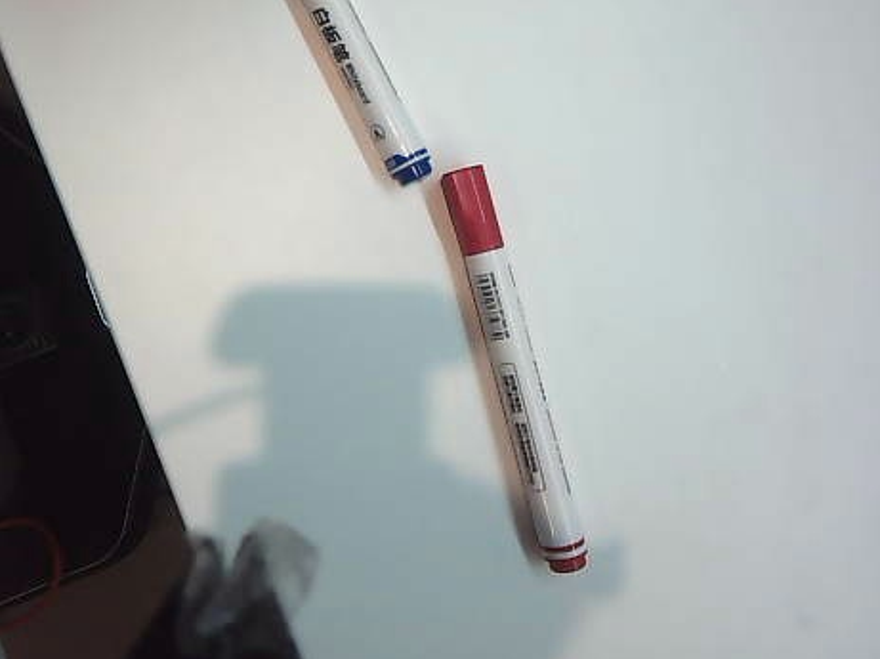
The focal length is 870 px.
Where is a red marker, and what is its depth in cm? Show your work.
Pixel: (466, 191)
Edge pixels: (460, 169), (570, 572)
Size in the image = sqrt((570 - 460)**2 + (572 - 169)**2) = 418 px
True size ~ 14.6 cm
Depth = focal length * true size / size in the image = 870 * 14.6 / 418 = 30.4 cm
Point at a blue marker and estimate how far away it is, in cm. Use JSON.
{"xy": [390, 128], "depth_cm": 31.1}
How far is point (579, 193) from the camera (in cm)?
32.8
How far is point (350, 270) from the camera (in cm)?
31.9
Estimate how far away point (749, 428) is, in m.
0.325
